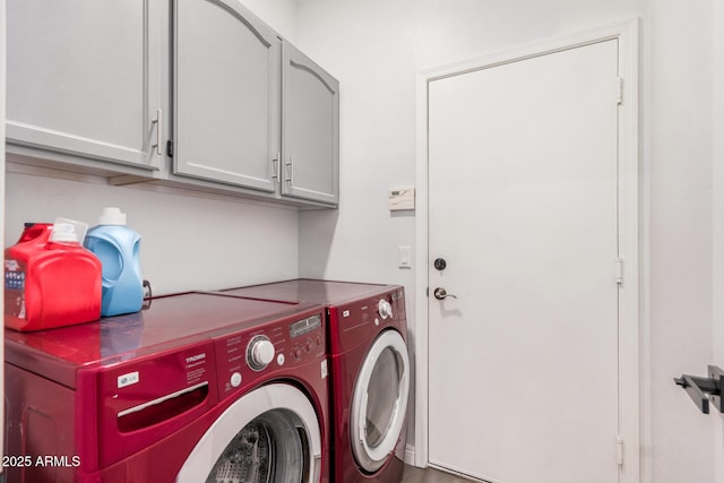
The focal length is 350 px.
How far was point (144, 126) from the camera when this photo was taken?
1147 mm

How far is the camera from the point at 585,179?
1585mm

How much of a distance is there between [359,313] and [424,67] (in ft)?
4.67

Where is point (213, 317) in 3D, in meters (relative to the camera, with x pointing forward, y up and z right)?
(1.10, -0.24, -0.46)

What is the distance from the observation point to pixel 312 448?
3.67 feet

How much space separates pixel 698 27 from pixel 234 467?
5.46 ft

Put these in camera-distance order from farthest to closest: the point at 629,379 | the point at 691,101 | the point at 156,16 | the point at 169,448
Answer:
the point at 629,379
the point at 156,16
the point at 691,101
the point at 169,448

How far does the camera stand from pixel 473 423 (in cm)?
184

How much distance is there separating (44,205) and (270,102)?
37.1 inches

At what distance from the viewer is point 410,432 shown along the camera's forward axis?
1995 millimetres

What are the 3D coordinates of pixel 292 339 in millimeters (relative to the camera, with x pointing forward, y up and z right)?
(1083, -302, -214)

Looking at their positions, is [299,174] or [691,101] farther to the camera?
[299,174]

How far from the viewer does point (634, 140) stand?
4.87 ft

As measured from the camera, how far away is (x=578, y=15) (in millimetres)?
1620

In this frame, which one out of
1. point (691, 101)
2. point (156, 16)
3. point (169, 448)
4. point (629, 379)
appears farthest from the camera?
point (629, 379)

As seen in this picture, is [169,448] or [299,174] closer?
[169,448]

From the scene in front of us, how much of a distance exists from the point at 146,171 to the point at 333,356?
0.90 metres

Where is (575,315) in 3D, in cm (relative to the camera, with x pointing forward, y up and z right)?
(162, -34, 98)

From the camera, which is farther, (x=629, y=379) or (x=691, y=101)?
(x=629, y=379)

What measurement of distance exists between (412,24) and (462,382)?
6.57 ft

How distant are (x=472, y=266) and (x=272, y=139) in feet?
3.87

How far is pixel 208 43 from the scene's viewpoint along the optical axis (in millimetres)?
1341

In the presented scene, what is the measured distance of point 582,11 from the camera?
1.61m
